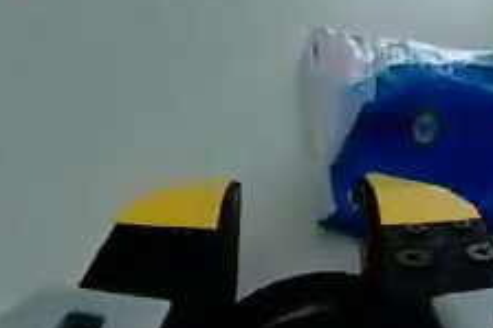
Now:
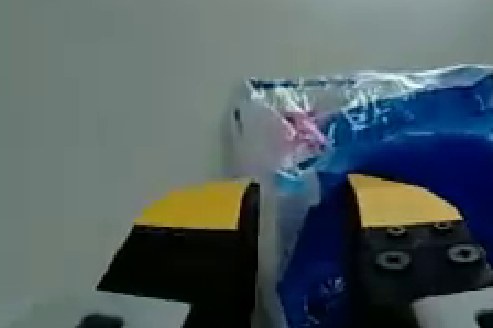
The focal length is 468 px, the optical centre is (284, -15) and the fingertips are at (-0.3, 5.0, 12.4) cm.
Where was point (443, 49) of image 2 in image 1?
[476, 38]
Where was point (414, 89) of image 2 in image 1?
[453, 60]
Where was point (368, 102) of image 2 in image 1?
[415, 62]
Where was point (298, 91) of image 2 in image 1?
[360, 43]
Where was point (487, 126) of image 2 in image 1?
out of view
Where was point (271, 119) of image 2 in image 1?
[344, 48]
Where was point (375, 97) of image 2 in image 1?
[421, 61]
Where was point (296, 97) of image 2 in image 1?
[359, 46]
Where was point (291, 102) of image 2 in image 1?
[356, 46]
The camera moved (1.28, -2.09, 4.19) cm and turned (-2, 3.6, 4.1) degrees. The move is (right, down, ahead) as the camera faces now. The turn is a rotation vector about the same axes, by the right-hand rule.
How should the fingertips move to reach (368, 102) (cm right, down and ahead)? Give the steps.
Match in image 1: (415, 62)
Lens distortion: small
Corrected for the turn = (415, 62) rotated by (2, -3.6, -4.1) degrees = (388, 36)
Parallax in y = 36 - 102 = -66 px
Pixels from centre = 36 - (-15) = 51 px
Depth = (focal length * move down - pixels from centre * move ahead) / parallax = (468 * (-2.09) - 51 * 4.19) / (-66) = (-978.12 - 213.69) / (-66) = -1191.81 / (-66) = 18.1 cm
Right of the camera ≈ 3.4 cm
Down from the camera ≈ 4.7 cm
From the fingertips = (right, down, depth) - fingertips = (3.4, 4.7, 18.1) - (-0.3, 5.0, 12.4) = (3.7, -0.3, 5.7) cm
Would closing now pinch that exact spot? no
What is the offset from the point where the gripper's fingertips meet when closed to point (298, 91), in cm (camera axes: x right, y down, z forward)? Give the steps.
Match in image 1: (360, 43)
Lens distortion: small
Corrected for the turn = (360, 43) rotated by (2, -3.6, -4.1) degrees = (333, 22)
Parallax in y = 22 - 91 = -69 px
Pixels from centre = 22 - (-15) = 37 px
Depth = (focal length * move down - pixels from centre * move ahead) / parallax = (468 * (-2.09) - 37 * 4.19) / (-69) = (-978.12 - 155.03) / (-69) = -1133.15 / (-69) = 16.4 cm
Right of the camera = (x - centre x) * depth / focal length = (298 - 284) * 16.4 / 468 = 0.5 cm
Down from the camera = (y - centre y) * depth / focal length = (91 - (-15)) * 16.4 / 468 = 3.7 cm
From the fingertips = (right, down, depth) - fingertips = (0.5, 3.7, 16.4) - (-0.3, 5.0, 12.4) = (0.8, -1.3, 4.0) cm
Would closing now pinch that exact spot? no
